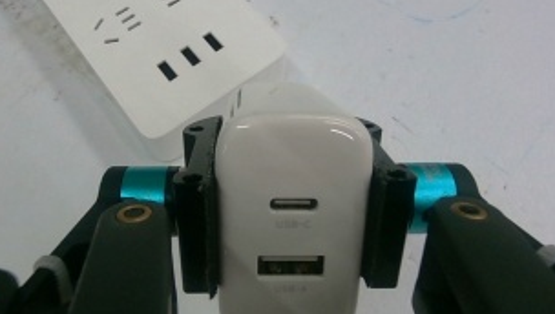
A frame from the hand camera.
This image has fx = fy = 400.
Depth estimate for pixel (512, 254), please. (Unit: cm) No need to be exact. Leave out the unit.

7

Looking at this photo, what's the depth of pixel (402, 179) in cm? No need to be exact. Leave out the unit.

9

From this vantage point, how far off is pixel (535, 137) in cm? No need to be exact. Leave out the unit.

22

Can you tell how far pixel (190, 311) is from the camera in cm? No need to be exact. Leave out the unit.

18

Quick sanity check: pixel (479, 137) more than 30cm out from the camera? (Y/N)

N

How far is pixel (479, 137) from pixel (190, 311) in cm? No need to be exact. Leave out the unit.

17

